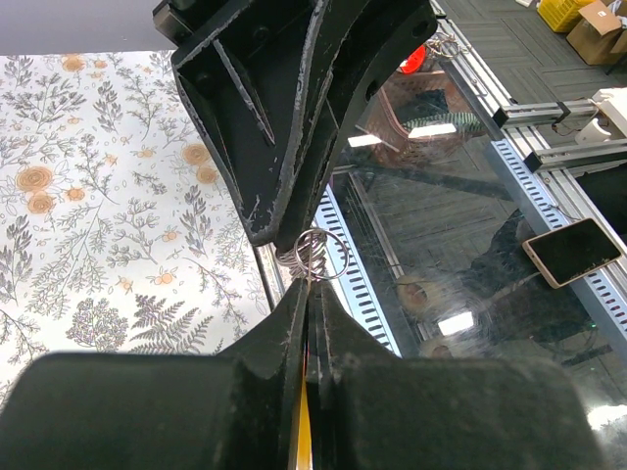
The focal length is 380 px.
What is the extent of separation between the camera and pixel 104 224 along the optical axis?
1.522ft

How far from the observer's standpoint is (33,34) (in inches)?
23.36

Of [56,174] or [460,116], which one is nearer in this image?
[56,174]

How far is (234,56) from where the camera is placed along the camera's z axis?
0.15 meters

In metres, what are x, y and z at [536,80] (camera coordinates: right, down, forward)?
(1.491, -1.081, 2.545)

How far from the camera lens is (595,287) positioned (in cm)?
56.9

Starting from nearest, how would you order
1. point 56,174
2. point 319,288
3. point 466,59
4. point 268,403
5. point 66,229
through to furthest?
point 268,403 < point 319,288 < point 66,229 < point 56,174 < point 466,59

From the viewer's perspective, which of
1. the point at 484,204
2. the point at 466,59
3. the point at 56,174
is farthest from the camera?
the point at 466,59

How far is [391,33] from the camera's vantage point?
0.508 feet

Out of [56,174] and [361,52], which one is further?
[56,174]

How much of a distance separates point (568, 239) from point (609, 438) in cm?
27.7

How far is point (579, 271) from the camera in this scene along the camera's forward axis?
0.56 metres

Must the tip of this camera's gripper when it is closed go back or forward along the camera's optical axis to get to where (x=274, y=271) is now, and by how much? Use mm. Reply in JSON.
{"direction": "forward", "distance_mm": 329}

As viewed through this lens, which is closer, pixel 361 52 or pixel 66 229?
pixel 361 52

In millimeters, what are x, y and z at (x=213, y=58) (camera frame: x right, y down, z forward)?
(-41, -72, 150)

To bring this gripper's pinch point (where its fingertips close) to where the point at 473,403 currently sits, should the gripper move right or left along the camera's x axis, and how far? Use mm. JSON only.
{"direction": "right", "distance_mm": 17}

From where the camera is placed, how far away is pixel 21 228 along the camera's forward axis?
44.1 centimetres

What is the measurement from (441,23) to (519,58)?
7.353ft

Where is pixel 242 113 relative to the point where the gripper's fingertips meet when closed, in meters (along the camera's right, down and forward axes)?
(-0.025, -0.069, 0.001)

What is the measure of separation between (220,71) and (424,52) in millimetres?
744

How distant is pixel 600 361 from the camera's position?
1.674 feet

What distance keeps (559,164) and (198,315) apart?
0.67 metres

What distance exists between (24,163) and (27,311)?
0.21 meters

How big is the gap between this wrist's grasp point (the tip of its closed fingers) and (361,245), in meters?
0.38

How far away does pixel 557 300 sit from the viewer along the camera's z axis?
0.55 meters

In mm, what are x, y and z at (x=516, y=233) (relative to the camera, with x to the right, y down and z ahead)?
(317, -11, 597)

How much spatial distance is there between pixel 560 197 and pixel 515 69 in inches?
94.18
